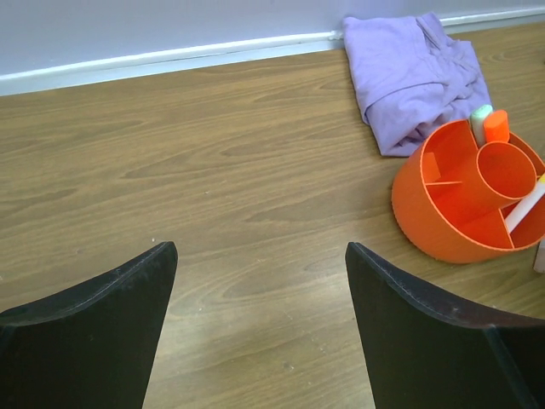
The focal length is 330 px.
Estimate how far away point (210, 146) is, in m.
0.423
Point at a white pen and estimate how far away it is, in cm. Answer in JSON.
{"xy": [524, 208], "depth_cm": 35.3}
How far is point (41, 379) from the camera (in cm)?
6.6
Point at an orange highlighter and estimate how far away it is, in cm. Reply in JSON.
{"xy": [489, 123], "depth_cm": 33.3}
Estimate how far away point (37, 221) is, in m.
0.367
